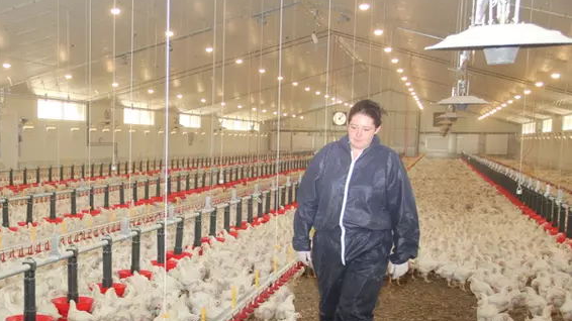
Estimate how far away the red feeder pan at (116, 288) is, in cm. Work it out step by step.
Opposite edges: (96, 284), (126, 287)
Actual size ≈ 32.4 cm
Size in pixels = √((126 - 96)² + (287 - 284)²) = 30 px
Focal length ≈ 740 px
Depth = focal length × actual size / size in pixels = 740 × 32.4 / 30 = 799.2 cm
